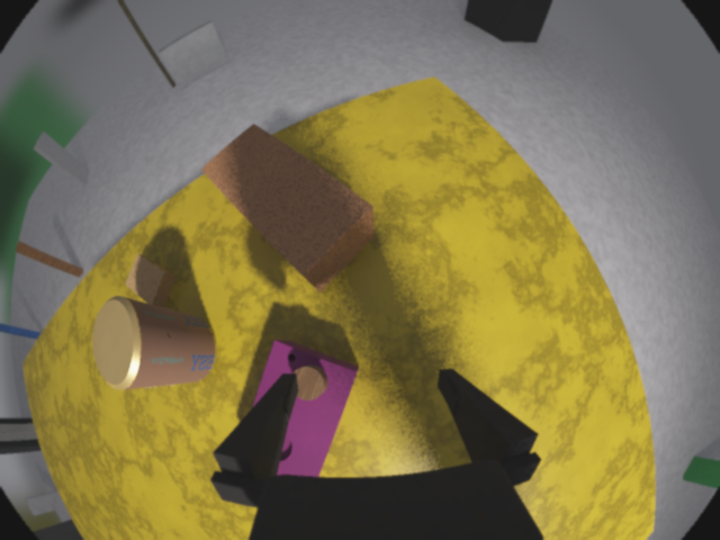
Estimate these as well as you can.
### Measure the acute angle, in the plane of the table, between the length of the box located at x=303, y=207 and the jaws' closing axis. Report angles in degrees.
44

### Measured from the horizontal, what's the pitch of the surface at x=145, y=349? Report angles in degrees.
88

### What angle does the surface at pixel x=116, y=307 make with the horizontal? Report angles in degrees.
1

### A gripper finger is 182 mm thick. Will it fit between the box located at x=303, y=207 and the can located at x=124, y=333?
no

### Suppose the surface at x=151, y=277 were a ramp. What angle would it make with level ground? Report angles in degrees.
0

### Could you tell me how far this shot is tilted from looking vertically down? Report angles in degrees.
16

